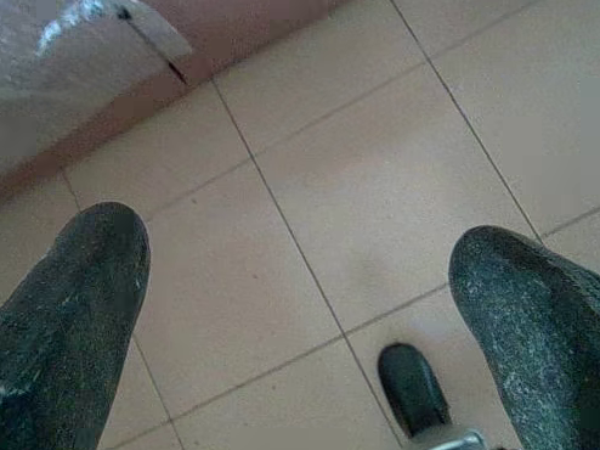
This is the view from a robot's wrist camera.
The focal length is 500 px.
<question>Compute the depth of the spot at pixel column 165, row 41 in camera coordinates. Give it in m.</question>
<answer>The spot at pixel column 165, row 41 sits about 0.57 m away.</answer>
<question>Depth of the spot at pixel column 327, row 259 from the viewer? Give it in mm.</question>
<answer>The camera is 723 mm from the spot at pixel column 327, row 259.</answer>
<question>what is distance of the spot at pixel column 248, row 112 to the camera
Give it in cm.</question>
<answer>Around 76 cm.</answer>
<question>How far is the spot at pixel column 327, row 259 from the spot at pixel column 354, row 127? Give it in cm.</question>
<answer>Best guess: 20 cm.</answer>
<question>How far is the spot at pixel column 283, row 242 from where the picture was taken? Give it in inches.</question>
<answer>Maybe 29 in.</answer>
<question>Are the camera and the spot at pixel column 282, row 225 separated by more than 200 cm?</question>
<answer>No</answer>
